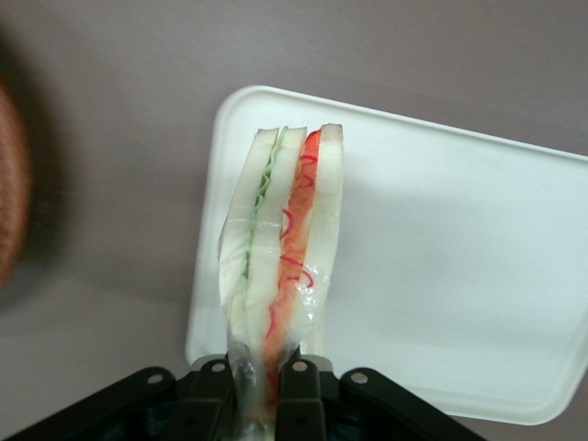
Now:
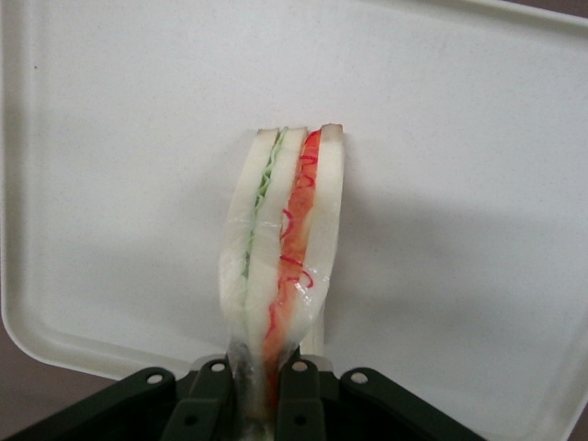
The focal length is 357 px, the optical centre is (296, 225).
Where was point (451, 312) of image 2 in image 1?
[501, 326]
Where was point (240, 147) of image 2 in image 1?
[371, 229]
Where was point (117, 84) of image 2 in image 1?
hidden
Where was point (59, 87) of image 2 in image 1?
hidden
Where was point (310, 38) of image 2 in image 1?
[423, 161]
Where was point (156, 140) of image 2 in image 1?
hidden
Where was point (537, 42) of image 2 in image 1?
[558, 164]
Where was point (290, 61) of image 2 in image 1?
[409, 175]
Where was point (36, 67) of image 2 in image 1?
[233, 181]
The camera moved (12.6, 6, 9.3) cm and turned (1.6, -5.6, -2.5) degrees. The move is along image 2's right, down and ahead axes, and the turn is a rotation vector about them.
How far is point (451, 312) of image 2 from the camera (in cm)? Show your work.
In image 1: (501, 326)
Lens distortion: small
Corrected for the turn = (501, 326) rotated by (-1.6, 5.6, 2.5) degrees = (547, 354)
Shift in x = 547 - 451 = 96 px
Pixels from centre = 547 - 296 = 251 px
Depth = (focal length × move right - pixels from centre × move ahead) / shift = (357 × 12.6 - 251 × 9.3) / 96 = (4498.2 - 2334.3) / 96 = 2163.9 / 96 = 22.5 cm
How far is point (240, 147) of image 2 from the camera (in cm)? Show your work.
In image 1: (371, 229)
Lens distortion: small
Corrected for the turn = (371, 229) rotated by (-1.6, 5.6, 2.5) degrees = (408, 243)
Shift in x = 408 - 240 = 168 px
Pixels from centre = 408 - 296 = 112 px
Depth = (focal length × move right - pixels from centre × move ahead) / shift = (357 × 12.6 - 112 × 9.3) / 168 = (4498.2 - 1041.6) / 168 = 3456.6 / 168 = 20.6 cm
